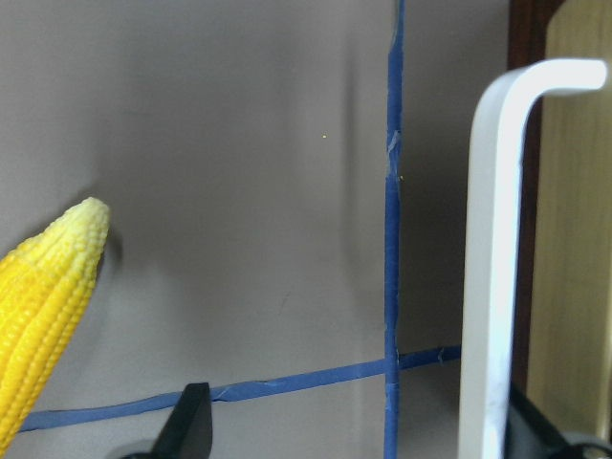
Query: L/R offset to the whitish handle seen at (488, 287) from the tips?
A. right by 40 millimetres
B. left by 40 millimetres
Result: A
